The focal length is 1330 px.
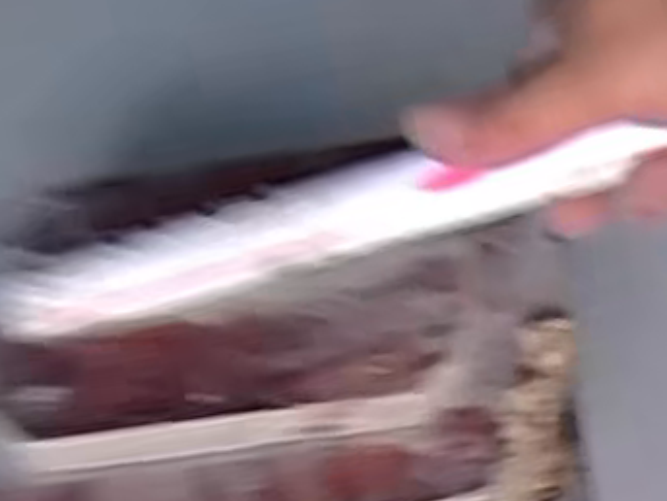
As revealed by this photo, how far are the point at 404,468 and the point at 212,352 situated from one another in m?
0.071

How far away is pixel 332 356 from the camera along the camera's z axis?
40.1 centimetres

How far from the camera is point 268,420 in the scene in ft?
1.290

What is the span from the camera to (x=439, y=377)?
39.0 centimetres

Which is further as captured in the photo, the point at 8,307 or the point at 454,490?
the point at 8,307

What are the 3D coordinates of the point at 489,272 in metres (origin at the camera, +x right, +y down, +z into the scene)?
(0.050, 0.007, 0.426)

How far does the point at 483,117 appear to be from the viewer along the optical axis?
0.374 meters

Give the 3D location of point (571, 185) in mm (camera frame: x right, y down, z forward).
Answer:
(69, -19, 387)

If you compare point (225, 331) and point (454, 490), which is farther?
point (225, 331)

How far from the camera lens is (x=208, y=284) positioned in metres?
0.420

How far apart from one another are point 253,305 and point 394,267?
4.6cm

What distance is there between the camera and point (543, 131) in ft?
1.190

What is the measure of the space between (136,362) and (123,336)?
0.011m

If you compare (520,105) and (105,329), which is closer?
(520,105)

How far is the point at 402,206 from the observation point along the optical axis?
1.306 ft

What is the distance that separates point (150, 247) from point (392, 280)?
0.246 ft

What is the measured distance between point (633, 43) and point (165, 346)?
169mm

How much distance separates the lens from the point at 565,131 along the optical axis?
360 mm

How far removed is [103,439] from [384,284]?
9.6cm

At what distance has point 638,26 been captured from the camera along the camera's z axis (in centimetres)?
34.1

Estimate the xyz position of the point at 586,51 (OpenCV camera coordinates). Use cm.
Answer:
(6.8, -5.4, 35.6)
